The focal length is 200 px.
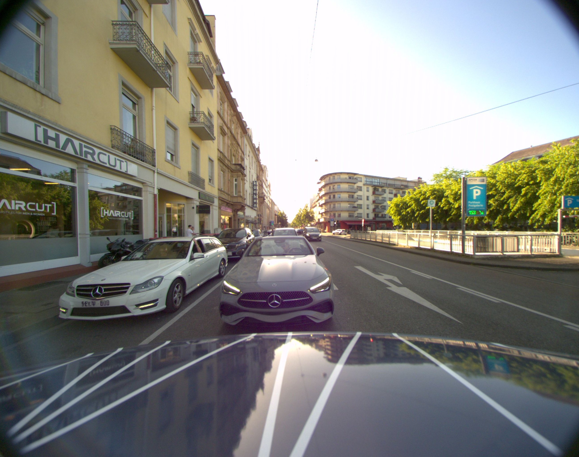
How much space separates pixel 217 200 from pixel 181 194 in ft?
20.8

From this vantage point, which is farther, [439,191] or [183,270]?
[439,191]

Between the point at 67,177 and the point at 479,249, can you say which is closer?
the point at 67,177

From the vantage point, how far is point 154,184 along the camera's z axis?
10021 mm

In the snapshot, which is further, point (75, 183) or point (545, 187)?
point (545, 187)

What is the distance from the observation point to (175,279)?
4.10m

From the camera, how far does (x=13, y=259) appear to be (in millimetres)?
5094

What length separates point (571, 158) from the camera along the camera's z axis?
12.8 meters

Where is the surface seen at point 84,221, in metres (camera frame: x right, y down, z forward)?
(-6.77, -0.29, 6.69)

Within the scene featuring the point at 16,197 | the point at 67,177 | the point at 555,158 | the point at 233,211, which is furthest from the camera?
the point at 233,211

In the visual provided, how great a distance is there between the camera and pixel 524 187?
17.5 meters

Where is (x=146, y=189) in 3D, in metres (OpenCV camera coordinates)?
(-6.81, -1.94, 9.59)

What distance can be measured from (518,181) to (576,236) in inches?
246

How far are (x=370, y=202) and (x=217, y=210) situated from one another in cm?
5731

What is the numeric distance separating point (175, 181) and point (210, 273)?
8.44m

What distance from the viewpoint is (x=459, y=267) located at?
878cm

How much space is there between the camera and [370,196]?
6535 centimetres

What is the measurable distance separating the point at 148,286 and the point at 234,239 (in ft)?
29.9

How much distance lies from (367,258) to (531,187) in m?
16.9

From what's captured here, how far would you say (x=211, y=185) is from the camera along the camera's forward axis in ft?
57.1

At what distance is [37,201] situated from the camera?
31.5 feet

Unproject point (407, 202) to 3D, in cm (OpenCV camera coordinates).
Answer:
(1800, -439, 3129)

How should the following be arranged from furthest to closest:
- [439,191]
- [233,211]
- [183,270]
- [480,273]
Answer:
[439,191] → [233,211] → [480,273] → [183,270]
